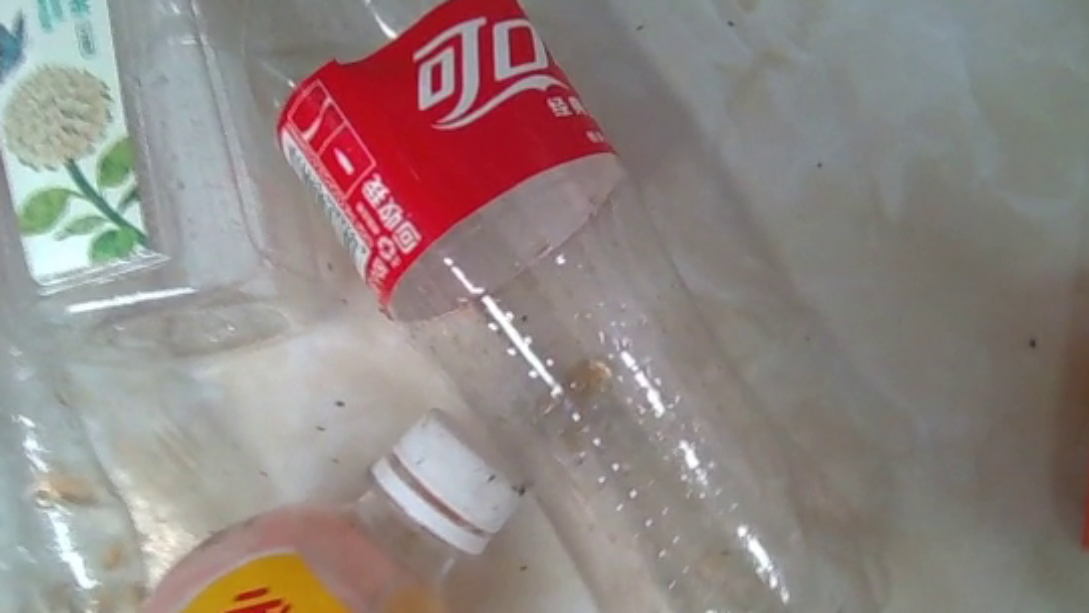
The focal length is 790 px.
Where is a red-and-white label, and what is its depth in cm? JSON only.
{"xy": [406, 137], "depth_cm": 15.8}
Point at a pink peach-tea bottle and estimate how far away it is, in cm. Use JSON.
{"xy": [340, 583], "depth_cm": 15.7}
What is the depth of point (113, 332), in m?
0.182
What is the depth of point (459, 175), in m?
0.156
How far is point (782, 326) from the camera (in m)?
0.211
